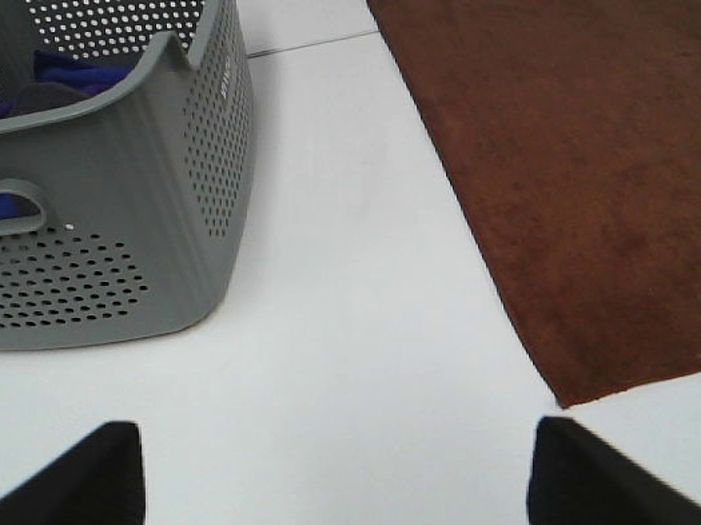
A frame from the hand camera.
Should the end effector go left or right so it's aligned with the basket @ 111,227?
Left
Along the viewing direction, how far away is the basket @ 111,227? Measure in metres. No need to be exact.
0.38 meters
